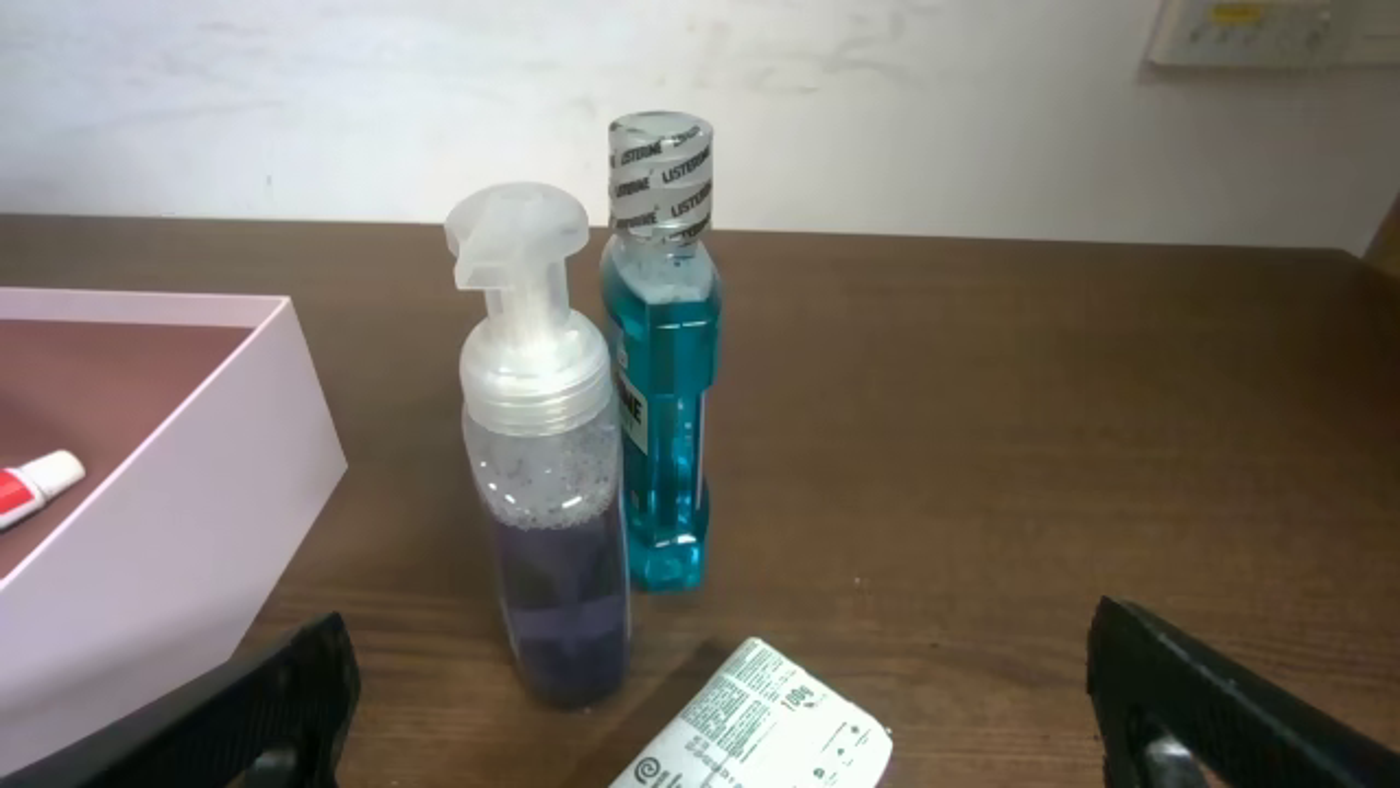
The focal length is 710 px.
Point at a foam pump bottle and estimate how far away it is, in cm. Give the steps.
Location: (537, 482)
Edges: (466, 451), (619, 438)
Apparent span = √((619 - 466)² + (451 - 438)²) = 154 px
Actual span ≈ 4.2 cm
Depth = focal length · actual span / apparent span = 710 · 4.2 / 154 = 19.4 cm
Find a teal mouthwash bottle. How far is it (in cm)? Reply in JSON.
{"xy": [663, 375], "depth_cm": 22.2}
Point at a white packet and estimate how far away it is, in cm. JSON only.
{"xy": [771, 725], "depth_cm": 20.9}
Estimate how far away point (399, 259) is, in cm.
53.8
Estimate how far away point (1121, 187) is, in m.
0.582
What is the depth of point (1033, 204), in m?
0.591
